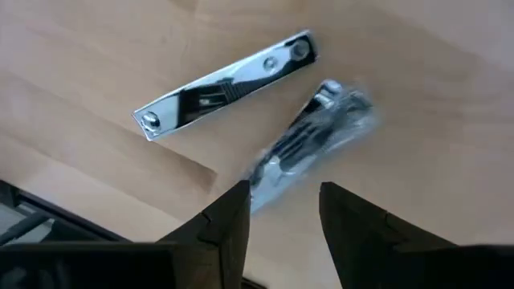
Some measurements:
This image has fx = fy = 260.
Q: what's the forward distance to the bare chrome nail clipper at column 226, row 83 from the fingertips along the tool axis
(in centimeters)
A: Depth-wise, along the approach, the bare chrome nail clipper at column 226, row 83 lies in front of the fingers by 0.7 centimeters.
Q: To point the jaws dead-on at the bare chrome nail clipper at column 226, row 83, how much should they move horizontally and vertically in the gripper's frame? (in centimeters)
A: The in-plane displacement from the gripper axis to the bare chrome nail clipper at column 226, row 83 amounts to 2.3 centimeters to the left and 4.3 centimeters up.
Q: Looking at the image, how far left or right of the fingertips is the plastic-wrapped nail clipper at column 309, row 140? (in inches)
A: The lateral offset of the plastic-wrapped nail clipper at column 309, row 140 from the gripper fingertips is 0.4 inches to the right.
